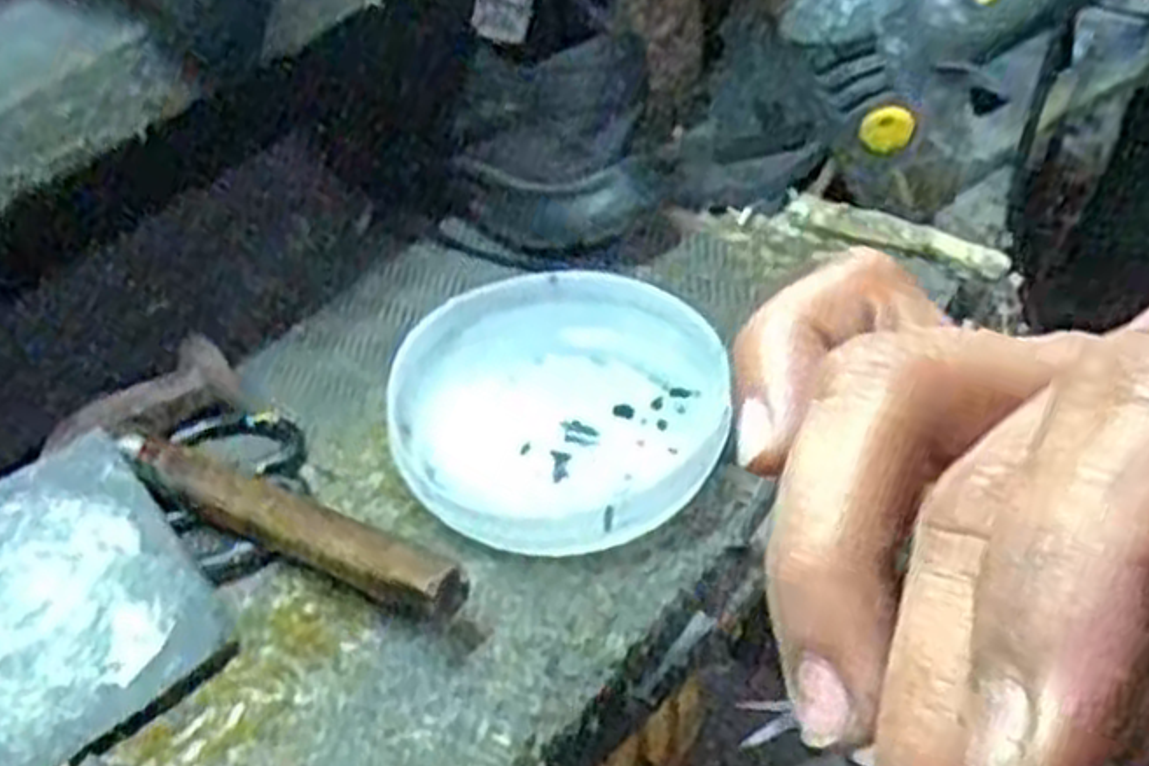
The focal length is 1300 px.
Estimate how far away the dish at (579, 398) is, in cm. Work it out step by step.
Edges: (386, 415), (732, 415)
Actual span: about 15.0 cm
Span in pixels = 732 - 386 = 346 px
Distance from the camera = focal length * actual span / span in pixels = 1300 * 15.0 / 346 = 56.4 cm
